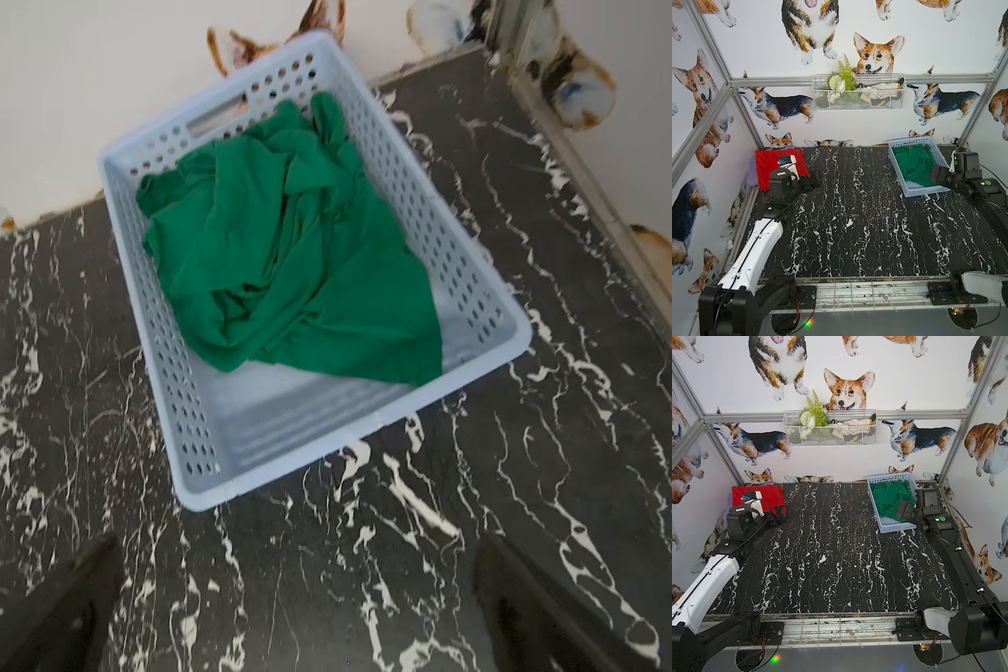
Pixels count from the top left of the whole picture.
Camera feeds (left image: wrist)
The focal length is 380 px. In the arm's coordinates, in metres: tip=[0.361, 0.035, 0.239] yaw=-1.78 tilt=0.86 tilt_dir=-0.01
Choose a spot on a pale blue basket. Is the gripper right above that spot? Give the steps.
Pale blue basket: at (131, 243)
Spot straight below the gripper: (364, 518)
Offset right in the picture ≈ -0.199 m
Offset up in the picture ≈ 0.218 m
Picture right, in the arm's axes = (cos(yaw), sin(yaw)) = (cos(-1.78), sin(-1.78)) = (-0.208, -0.978)
Picture up, in the arm's axes = (-sin(yaw), cos(yaw)) = (0.978, -0.208)
Move = offset right · picture right + offset up · picture up = -0.199 · (-0.208, -0.978) + 0.218 · (0.978, -0.208) = (0.255, 0.149) m
Target = tip + move = (0.361, 0.035) + (0.255, 0.149) = (0.616, 0.184) m
Length of the move = √(0.255² + 0.149²) = 0.295 m
Lined up (within 0.02 m)? 0.295 ≥ 0.02, so no
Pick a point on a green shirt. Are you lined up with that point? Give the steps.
Green shirt: at (289, 250)
Spot straight below the gripper: (364, 518)
Offset right in the picture ≈ -0.060 m
Offset up in the picture ≈ 0.222 m
Picture right, in the arm's axes = (cos(yaw), sin(yaw)) = (cos(-1.78), sin(-1.78)) = (-0.208, -0.978)
Picture up, in the arm's axes = (-sin(yaw), cos(yaw)) = (0.978, -0.208)
Move = offset right · picture right + offset up · picture up = -0.060 · (-0.208, -0.978) + 0.222 · (0.978, -0.208) = (0.230, 0.013) m
Target = tip + move = (0.361, 0.035) + (0.230, 0.013) = (0.591, 0.048) m
Length of the move = √(0.230² + 0.013²) = 0.230 m
Lined up (within 0.02 m)? 0.230 ≥ 0.02, so no
